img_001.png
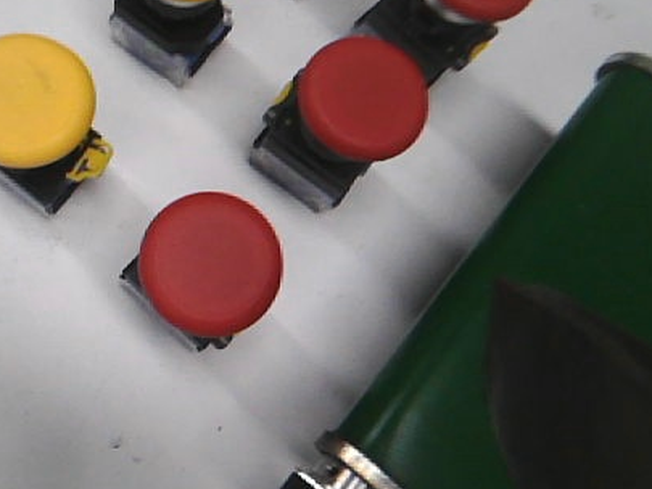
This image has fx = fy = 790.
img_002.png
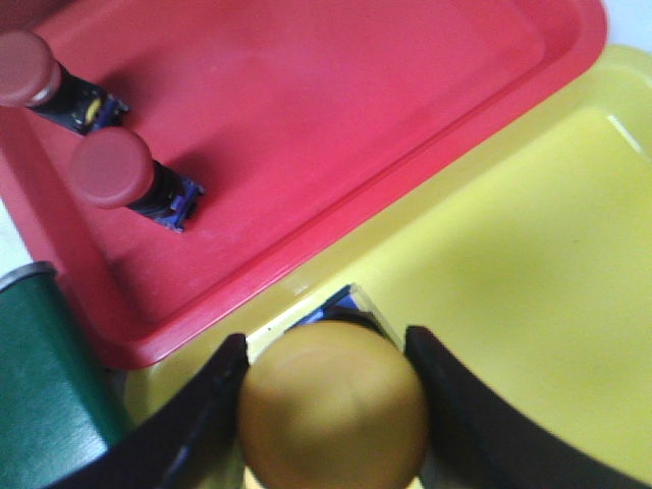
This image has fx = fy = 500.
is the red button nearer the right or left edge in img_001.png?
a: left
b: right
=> a: left
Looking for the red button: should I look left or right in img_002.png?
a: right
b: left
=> b: left
